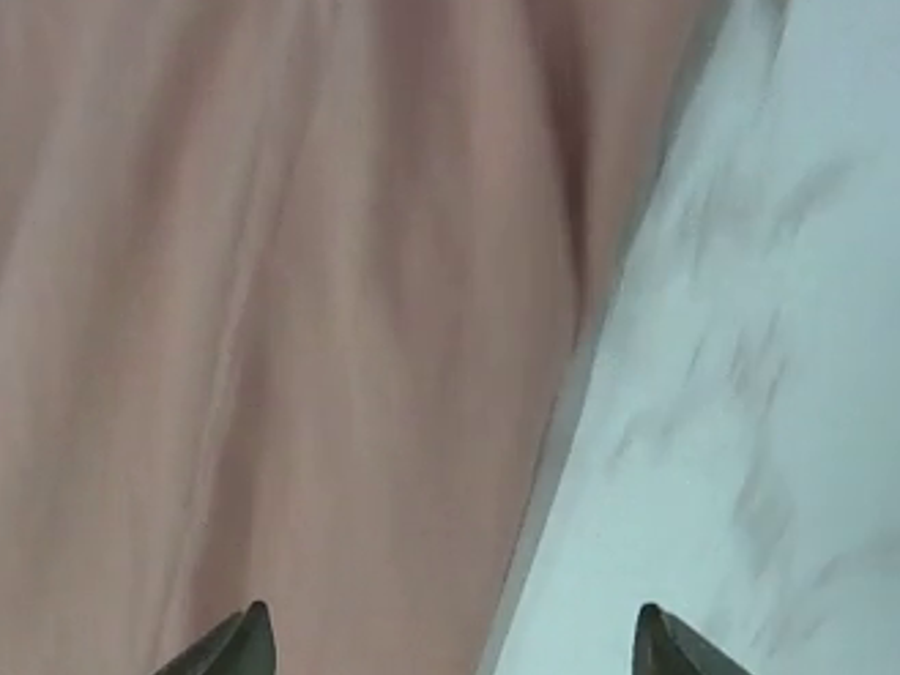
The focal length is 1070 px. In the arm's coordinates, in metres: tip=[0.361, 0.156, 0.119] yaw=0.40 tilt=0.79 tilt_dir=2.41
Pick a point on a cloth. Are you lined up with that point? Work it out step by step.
Cloth: pixel (315, 99)
Going straight down, the gripper lands at: (637, 505)
Error right in the picture ≈ -0.080 m
Error up in the picture ≈ 0.094 m
Picture right, in the arm's axes = (cos(yaw), sin(yaw)) = (cos(0.40), sin(0.40)) = (0.921, 0.389)
Picture up, in the arm's axes = (-sin(yaw), cos(yaw)) = (-0.389, 0.921)
Move = error right × picture right + error up × picture up = -0.080 × (0.921, 0.389) + 0.094 × (-0.389, 0.921) = (-0.110, 0.055) m
New position = tip + move = (0.361, 0.156) + (-0.110, 0.055) = (0.251, 0.211) m
Length of the move = √((-0.110)² + 0.055²) = 0.123 m
Lined up (within 0.02 m)? 0.123 ≥ 0.02, so no
